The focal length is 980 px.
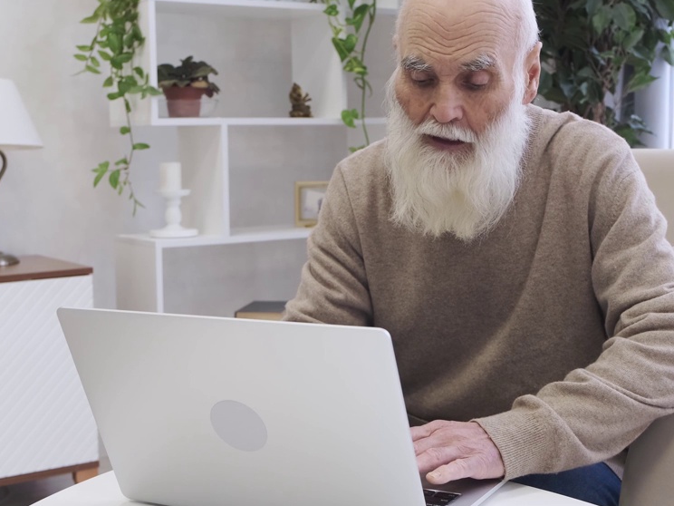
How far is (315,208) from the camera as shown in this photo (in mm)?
3319

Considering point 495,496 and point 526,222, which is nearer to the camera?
point 495,496

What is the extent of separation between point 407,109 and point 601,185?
31 cm

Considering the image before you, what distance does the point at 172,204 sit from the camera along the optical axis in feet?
9.90

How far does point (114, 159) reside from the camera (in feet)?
10.6

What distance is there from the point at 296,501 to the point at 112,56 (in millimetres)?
2253

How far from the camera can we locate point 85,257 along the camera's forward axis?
323 cm

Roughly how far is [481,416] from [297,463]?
0.69 m

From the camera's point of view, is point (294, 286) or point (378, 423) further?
point (294, 286)

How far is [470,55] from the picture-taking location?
1412 mm

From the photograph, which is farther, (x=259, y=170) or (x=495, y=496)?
(x=259, y=170)

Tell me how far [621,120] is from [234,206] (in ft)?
4.57

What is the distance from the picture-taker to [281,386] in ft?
2.93

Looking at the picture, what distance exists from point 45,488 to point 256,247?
111cm

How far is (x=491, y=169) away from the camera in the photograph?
1.46 metres

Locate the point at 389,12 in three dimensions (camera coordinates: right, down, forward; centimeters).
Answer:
(18, -81, 327)

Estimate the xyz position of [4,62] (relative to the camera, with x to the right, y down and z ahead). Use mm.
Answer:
(-1035, -593, 3022)

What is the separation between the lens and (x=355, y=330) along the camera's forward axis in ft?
2.74

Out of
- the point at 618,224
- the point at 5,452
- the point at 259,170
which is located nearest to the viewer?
the point at 618,224

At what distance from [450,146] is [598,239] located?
0.84ft

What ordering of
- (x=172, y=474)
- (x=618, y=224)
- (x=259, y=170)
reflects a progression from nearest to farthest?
(x=172, y=474) < (x=618, y=224) < (x=259, y=170)

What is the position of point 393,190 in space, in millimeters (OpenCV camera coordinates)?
(91, -100, 1575)

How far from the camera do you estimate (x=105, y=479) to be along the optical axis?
1214 mm
